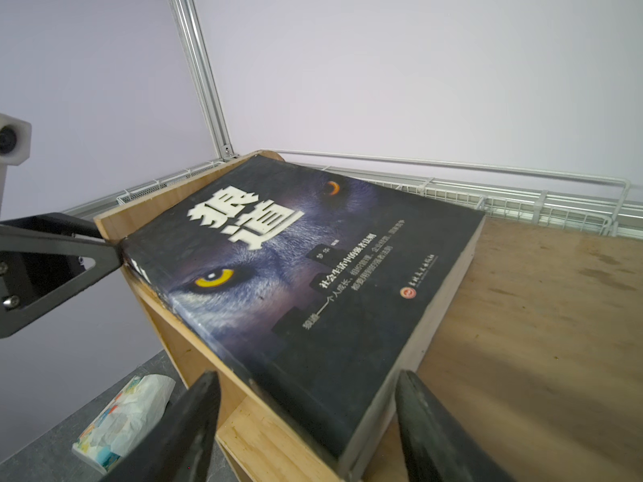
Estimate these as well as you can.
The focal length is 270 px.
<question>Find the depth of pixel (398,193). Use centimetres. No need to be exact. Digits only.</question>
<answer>18</answer>
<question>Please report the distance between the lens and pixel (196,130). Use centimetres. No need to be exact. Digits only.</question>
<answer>69</answer>
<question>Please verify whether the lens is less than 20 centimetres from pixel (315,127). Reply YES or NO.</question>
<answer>NO</answer>
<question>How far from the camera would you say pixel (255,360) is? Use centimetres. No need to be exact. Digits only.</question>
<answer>10</answer>
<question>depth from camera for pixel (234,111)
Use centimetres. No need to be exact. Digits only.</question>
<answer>65</answer>
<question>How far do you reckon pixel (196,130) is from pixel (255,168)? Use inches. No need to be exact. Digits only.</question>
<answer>22</answer>
